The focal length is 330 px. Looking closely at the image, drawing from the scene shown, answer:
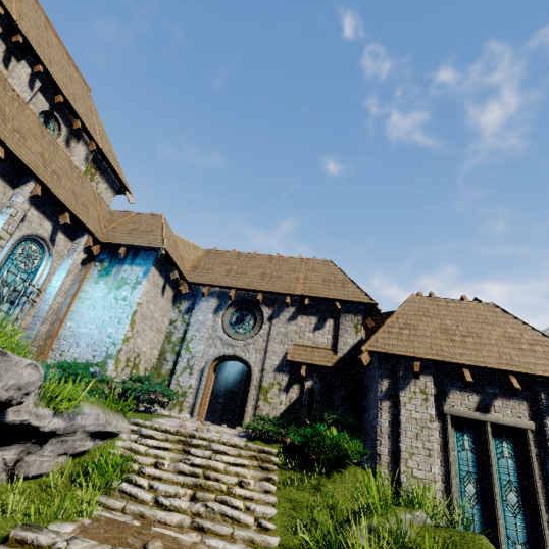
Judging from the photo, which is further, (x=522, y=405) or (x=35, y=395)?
(x=522, y=405)

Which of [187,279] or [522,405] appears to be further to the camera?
[187,279]

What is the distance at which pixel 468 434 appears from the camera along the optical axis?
973 centimetres

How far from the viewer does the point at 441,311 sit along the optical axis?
1247 cm

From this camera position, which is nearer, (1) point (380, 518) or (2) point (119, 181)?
(1) point (380, 518)

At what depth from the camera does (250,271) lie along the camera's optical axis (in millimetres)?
16694

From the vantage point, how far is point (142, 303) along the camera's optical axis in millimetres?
12876

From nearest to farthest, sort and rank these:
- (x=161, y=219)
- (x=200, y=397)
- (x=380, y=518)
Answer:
(x=380, y=518) → (x=200, y=397) → (x=161, y=219)

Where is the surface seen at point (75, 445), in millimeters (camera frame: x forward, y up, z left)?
(7181, -3874, 4526)

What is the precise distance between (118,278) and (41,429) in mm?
7756

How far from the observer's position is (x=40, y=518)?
5.70 m

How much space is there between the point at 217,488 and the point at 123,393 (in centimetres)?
641

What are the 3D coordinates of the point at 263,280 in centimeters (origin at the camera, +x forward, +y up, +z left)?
(1598, -29, 56)

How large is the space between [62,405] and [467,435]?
1066 centimetres

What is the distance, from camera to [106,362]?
11.5 meters

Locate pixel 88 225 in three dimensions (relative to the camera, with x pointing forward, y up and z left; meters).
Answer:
(13.06, 2.02, 7.67)

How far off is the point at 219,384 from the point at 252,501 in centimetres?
1159

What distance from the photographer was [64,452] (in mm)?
7038

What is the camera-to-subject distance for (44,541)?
16.5 feet

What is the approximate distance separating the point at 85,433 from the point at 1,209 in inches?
291

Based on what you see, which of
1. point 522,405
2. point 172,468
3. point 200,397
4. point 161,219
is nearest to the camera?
point 172,468

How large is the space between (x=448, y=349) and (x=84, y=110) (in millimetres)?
20281

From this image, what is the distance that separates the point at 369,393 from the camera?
11.7 m
